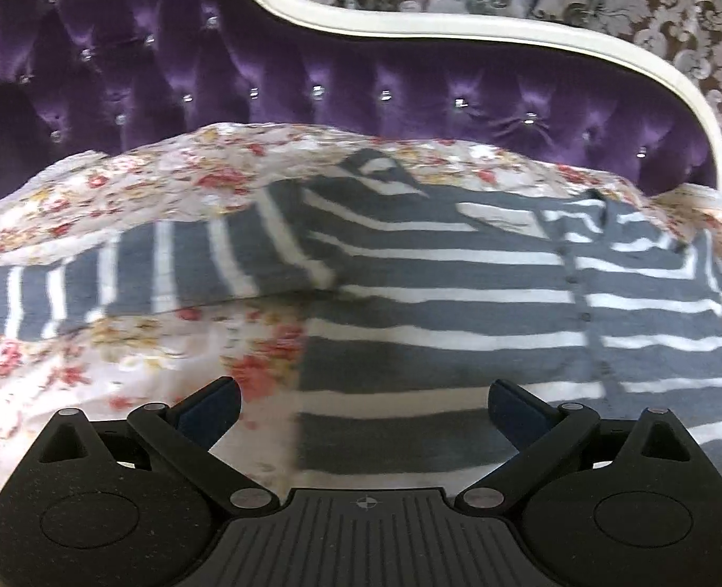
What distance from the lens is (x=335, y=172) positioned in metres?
0.31

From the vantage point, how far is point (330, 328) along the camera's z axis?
0.18m

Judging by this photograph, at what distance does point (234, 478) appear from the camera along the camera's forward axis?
0.07 m

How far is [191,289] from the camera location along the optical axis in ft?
0.66

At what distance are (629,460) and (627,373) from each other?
0.14 m

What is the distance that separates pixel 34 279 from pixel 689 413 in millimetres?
383

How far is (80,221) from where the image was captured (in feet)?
0.87

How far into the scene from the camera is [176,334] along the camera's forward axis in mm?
179

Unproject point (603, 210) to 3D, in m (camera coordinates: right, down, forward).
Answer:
(0.225, -0.076, 0.310)

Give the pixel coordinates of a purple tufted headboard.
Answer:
(317, 76)

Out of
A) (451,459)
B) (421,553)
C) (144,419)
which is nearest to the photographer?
(421,553)

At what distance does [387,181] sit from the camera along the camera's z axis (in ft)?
0.95

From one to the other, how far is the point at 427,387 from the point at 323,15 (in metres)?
0.47

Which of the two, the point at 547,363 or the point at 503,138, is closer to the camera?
the point at 547,363

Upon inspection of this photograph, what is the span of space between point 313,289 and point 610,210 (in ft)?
0.93

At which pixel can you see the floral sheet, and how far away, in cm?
(79, 362), 14.9 cm

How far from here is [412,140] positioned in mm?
434

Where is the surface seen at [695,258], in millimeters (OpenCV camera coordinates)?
(292, -31, 250)

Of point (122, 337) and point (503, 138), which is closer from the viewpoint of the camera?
point (122, 337)
